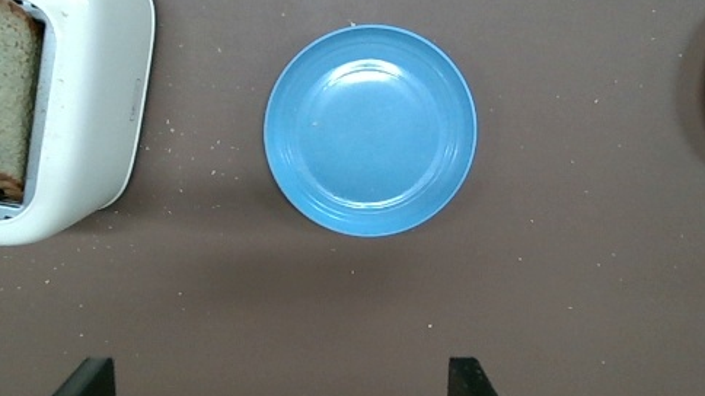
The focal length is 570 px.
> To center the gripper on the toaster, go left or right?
Left
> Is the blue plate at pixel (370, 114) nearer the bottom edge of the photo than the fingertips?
No
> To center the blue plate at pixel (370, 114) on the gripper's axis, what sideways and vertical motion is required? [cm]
Right 5.8 centimeters, then up 6.9 centimeters
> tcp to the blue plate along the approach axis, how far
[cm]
38.2 centimeters
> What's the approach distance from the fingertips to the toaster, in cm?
22.8 centimeters
